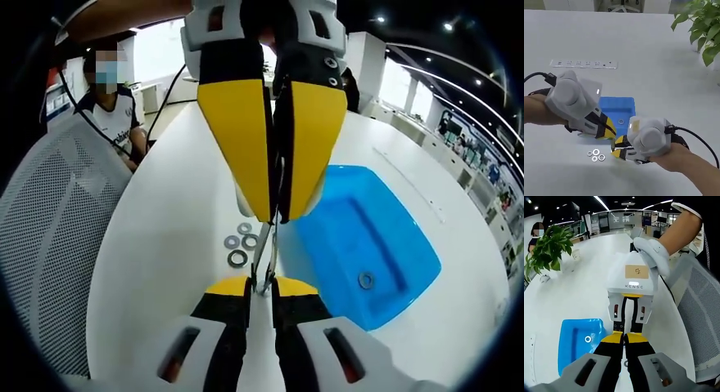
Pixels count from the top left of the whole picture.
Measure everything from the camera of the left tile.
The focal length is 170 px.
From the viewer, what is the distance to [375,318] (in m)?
0.106

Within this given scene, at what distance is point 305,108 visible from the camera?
48mm

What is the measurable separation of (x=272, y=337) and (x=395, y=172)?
41.7 cm

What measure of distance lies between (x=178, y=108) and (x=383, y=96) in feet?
16.897

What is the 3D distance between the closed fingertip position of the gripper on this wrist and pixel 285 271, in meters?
0.028

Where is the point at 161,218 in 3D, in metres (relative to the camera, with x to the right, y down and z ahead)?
(-0.119, 0.022, 0.177)

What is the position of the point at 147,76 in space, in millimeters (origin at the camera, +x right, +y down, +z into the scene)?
(-2912, -3094, 2762)

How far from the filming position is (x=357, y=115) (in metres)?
0.761

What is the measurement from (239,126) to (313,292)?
0.278 feet

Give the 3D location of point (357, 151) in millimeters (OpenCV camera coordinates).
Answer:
(231, -118, 369)

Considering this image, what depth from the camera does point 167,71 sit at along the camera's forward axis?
9.316ft

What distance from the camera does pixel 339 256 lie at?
159 millimetres

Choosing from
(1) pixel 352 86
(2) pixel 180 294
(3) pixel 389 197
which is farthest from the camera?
(1) pixel 352 86

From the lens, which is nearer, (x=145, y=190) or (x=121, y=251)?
(x=121, y=251)

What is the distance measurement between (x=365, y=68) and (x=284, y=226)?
179.33 inches

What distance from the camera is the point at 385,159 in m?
0.368

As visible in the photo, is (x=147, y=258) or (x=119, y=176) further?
(x=119, y=176)

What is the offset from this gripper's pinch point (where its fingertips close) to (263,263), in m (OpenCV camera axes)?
(-0.005, -0.003, 0.026)

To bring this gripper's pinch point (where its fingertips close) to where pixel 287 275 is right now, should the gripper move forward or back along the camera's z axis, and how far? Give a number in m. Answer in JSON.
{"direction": "forward", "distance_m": 0.020}

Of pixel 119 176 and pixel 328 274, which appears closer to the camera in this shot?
pixel 328 274

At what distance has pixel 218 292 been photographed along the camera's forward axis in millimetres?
80

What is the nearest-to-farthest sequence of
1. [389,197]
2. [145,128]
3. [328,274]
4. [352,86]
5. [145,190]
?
[328,274], [389,197], [145,190], [352,86], [145,128]

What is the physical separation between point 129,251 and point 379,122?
114.5 cm

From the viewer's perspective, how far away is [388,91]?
9.838 ft

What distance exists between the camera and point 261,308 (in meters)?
0.121

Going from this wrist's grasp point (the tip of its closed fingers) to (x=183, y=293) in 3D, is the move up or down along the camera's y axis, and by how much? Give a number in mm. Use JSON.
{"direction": "down", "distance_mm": 19}

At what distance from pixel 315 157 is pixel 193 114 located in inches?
22.52
